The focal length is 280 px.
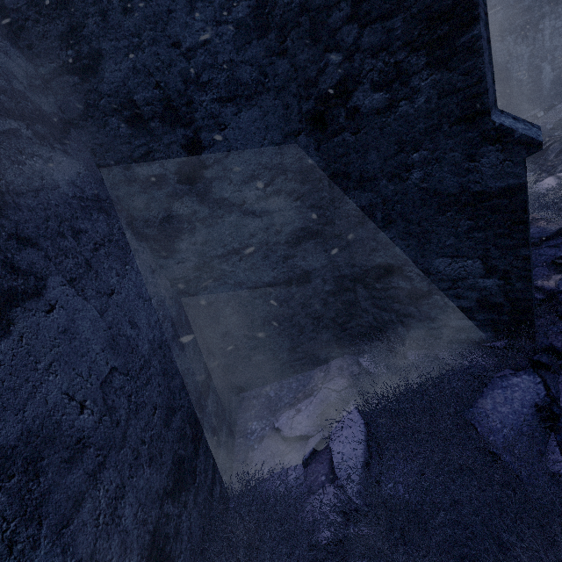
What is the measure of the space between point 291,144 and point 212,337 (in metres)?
2.44

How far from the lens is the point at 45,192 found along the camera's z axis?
6.56ft

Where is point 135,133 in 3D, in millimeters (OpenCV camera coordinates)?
(-1379, -1404, 2666)

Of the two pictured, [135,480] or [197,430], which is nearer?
[135,480]

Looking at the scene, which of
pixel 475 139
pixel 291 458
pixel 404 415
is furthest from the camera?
pixel 291 458

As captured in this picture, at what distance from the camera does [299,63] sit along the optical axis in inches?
94.4

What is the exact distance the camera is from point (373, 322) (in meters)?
3.47

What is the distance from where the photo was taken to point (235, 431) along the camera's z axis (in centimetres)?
344

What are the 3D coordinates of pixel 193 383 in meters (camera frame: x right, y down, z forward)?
(-0.91, 1.07, 2.93)

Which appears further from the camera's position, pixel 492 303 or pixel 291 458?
pixel 291 458

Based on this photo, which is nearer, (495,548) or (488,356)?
(495,548)

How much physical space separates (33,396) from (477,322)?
3437 millimetres

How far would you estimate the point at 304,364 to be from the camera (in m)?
3.86

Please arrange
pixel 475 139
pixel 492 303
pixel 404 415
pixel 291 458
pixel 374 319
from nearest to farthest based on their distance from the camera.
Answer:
pixel 475 139
pixel 404 415
pixel 492 303
pixel 291 458
pixel 374 319

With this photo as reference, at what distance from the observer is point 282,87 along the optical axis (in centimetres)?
257

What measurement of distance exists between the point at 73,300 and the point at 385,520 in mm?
2662

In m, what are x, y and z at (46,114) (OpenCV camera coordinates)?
(-1.94, -1.38, 2.32)

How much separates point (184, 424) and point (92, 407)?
3.29ft

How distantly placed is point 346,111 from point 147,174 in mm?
1980

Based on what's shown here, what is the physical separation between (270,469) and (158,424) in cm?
130

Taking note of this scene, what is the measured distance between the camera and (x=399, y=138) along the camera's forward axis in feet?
7.51

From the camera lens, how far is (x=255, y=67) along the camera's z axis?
2510mm

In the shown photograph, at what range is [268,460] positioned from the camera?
2928mm
